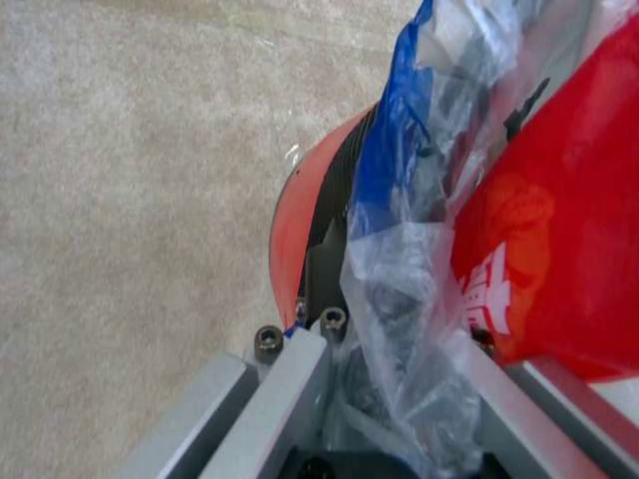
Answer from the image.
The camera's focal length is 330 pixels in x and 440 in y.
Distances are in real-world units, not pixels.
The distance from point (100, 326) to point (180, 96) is 31 cm.
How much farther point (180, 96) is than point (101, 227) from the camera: 11 cm.
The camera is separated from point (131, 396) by 42 cm.
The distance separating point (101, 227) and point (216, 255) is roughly 16 cm.
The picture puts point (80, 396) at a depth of 40 cm.
